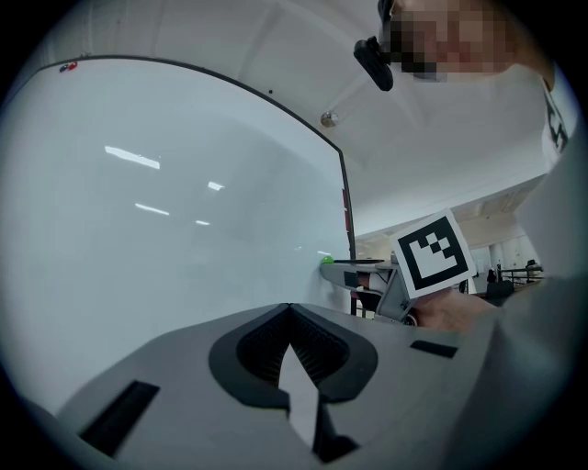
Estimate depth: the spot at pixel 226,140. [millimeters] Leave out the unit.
174
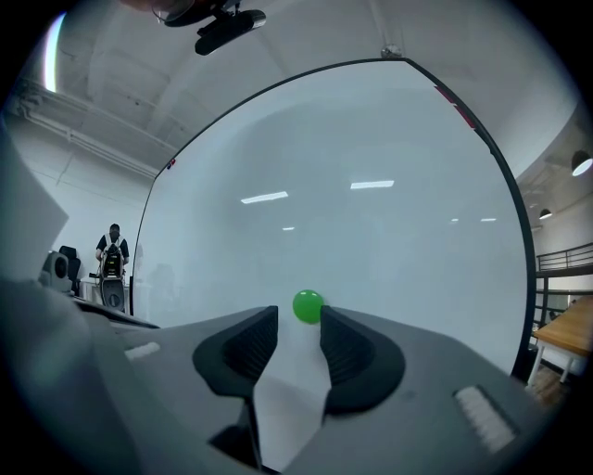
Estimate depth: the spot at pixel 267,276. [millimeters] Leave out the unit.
143
